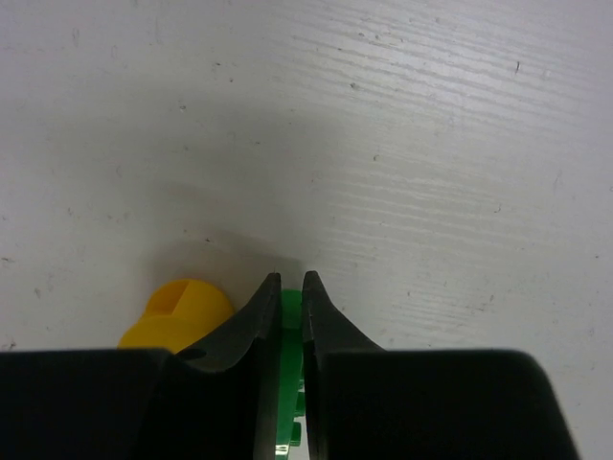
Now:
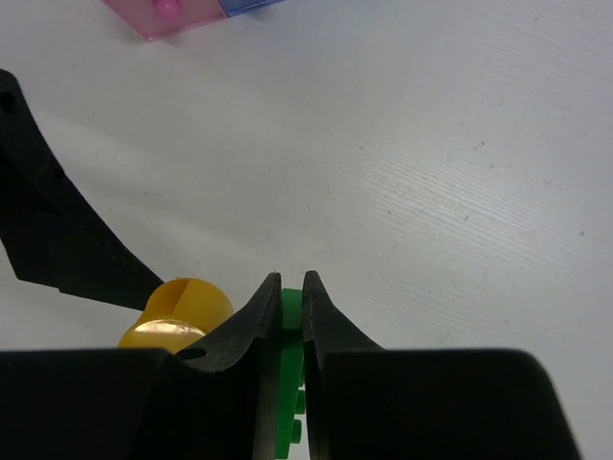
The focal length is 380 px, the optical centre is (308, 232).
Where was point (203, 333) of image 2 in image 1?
moved
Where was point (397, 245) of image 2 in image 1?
[381, 153]
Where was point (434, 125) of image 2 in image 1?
out of view
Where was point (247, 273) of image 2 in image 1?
[104, 261]
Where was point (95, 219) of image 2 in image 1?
moved
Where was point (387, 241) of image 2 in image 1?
[358, 147]
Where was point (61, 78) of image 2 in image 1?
out of view
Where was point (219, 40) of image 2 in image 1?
out of view
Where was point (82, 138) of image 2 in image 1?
out of view
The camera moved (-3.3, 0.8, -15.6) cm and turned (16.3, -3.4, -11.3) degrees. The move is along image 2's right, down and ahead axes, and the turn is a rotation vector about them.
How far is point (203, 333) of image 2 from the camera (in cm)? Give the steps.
Match in image 1: it moved, so can't triangulate
Depth by eye ≈ 13.5 cm
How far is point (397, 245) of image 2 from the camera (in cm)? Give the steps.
Match in image 1: (381, 153)
Lens distortion: small
With the camera's turn undone = (381, 153) rotated by (-16.3, 3.4, 11.3) degrees = (407, 279)
Shift in y = 279 - 245 = 34 px
Pixels from centre = 279 - 232 = 47 px
Depth = (focal length · move down - pixels from centre · move ahead) / shift = (380 · 0.8 - 47 · (-15.6)) / 34 = (304 - (-733.2)) / 34 = 1037.2 / 34 = 30.5 cm
